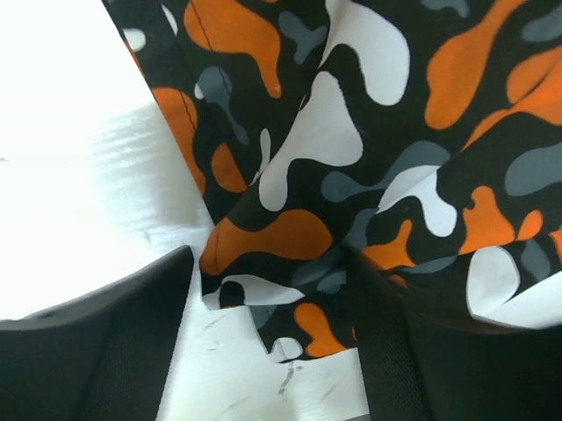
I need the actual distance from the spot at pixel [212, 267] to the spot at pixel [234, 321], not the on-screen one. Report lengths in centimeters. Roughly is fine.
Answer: Straight line: 7 cm.
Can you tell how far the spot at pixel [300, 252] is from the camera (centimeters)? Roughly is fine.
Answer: The spot at pixel [300, 252] sits about 13 cm away.
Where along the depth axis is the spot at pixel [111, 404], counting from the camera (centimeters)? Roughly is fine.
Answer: Looks like 8 cm.
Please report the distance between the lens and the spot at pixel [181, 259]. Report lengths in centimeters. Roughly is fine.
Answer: Maybe 13 cm.
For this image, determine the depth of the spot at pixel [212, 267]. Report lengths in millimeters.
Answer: Maybe 135 mm.
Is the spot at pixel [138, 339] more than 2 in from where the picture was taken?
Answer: Yes
